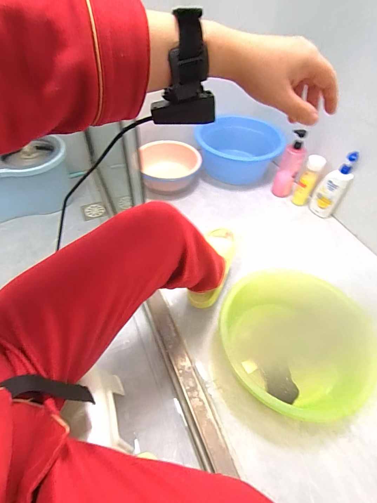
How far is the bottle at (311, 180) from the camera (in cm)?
107.5
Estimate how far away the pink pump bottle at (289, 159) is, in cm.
108.4
